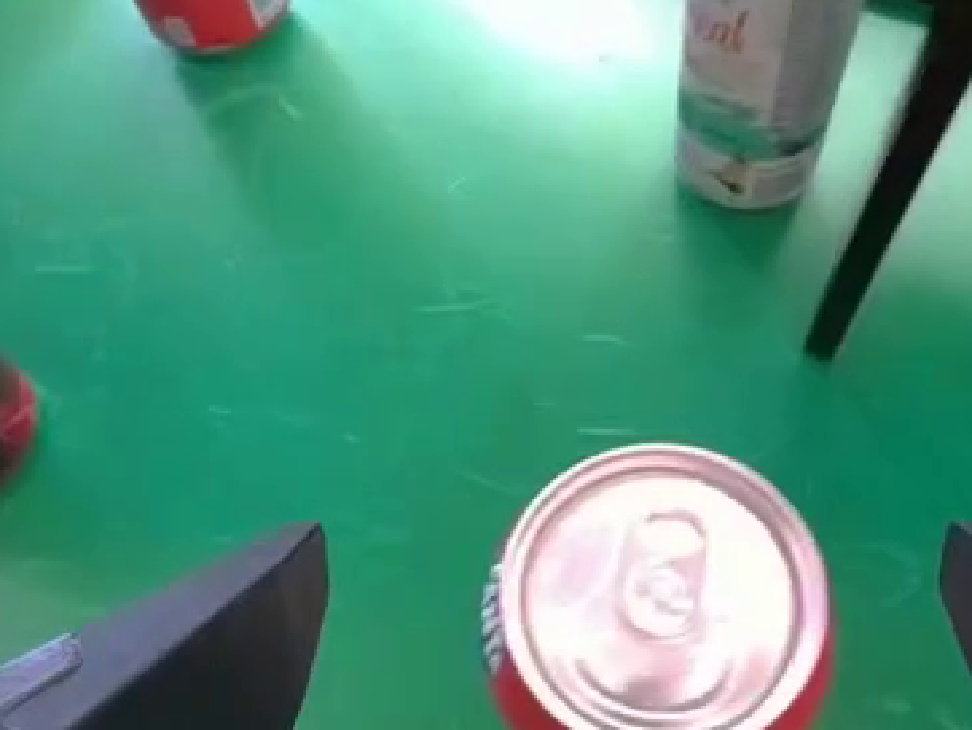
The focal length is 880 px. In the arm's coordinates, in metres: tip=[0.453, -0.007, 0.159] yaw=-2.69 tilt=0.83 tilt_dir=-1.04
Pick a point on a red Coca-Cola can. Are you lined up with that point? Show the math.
Red Coca-Cola can: pixel (659, 642)
Spot straight below the gripper: (660, 646)
Error right in the image ≈ 0.000 m
Error up in the image ≈ 0.000 m
Image right, in the arm's axes = (cos(yaw), sin(yaw)) = (cos(-2.69), sin(-2.69)) = (-0.900, -0.436)
Image up, in the arm's axes = (-sin(yaw), cos(yaw)) = (0.436, -0.900)
Move = error right * image right + error up * image up = 0.000 * (-0.900, -0.436) + 0.000 * (0.436, -0.900) = (0.000, 0.000) m
Goal = tip + move = (0.453, -0.007) + (0.000, 0.000) = (0.453, -0.007) m
Distance to move = sqrt(0.000^2 + 0.000^2) = 0.000 m
Lined up (within 0.02 m)? 0.000 < 0.02, so yes
